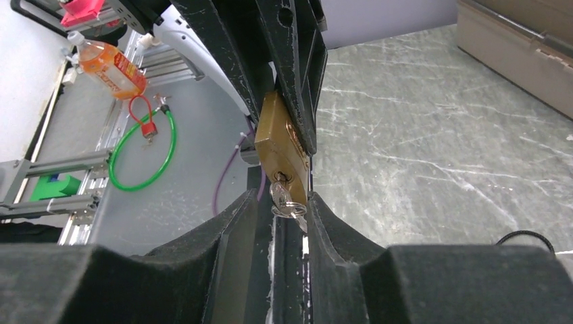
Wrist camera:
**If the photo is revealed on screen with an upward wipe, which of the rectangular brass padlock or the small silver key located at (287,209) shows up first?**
The small silver key

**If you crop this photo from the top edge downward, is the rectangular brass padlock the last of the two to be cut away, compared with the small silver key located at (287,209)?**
No

